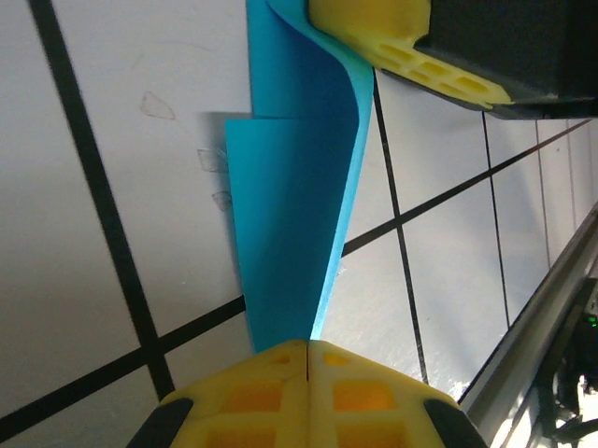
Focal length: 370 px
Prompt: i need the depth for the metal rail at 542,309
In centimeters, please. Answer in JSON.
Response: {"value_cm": 27.8}

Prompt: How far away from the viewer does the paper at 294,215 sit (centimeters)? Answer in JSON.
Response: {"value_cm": 10.1}

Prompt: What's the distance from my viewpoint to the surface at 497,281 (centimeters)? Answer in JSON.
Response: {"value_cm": 21.7}

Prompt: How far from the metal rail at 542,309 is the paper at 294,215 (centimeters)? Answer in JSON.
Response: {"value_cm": 26.6}

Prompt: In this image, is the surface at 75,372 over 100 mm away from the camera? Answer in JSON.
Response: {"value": false}

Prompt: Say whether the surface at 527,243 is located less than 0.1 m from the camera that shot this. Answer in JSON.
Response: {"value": false}

